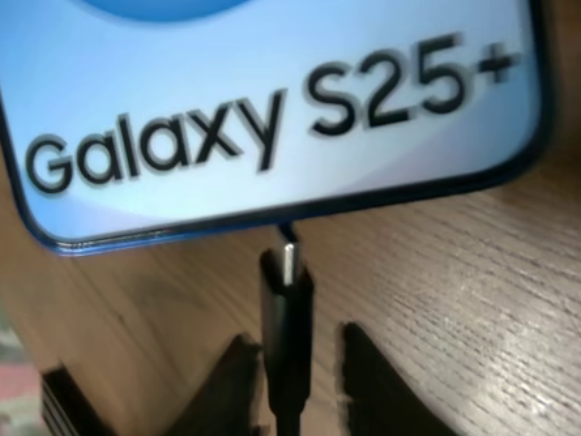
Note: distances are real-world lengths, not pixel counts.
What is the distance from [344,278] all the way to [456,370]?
0.055 meters

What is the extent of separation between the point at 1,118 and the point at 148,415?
1.046ft

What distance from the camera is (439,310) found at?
0.155 metres

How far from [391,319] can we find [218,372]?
10.6 cm

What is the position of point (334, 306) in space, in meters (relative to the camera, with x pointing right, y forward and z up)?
(0.019, 0.187, -0.039)

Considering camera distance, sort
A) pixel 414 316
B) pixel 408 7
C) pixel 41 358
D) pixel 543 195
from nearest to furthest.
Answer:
1. pixel 408 7
2. pixel 543 195
3. pixel 414 316
4. pixel 41 358

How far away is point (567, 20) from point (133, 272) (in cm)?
28.7

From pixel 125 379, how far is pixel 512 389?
0.300 m

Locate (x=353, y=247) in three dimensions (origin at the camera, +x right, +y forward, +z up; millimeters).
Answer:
(26, 176, -12)

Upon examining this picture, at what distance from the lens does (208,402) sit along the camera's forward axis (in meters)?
0.068

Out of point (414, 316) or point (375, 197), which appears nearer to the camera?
point (375, 197)

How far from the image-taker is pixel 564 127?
4.78 inches

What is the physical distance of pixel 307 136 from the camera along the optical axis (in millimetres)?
53

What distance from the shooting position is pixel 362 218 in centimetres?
17.1

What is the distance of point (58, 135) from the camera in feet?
0.196

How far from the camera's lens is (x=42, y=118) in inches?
2.35

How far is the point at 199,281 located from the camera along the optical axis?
0.254 metres

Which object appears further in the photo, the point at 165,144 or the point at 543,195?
the point at 543,195

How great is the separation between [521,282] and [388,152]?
10.8 cm

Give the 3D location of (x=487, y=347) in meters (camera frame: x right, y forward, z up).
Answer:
(0.067, 0.145, -0.044)

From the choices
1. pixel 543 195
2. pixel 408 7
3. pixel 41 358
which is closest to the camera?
pixel 408 7

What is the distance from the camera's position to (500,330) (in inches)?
5.55
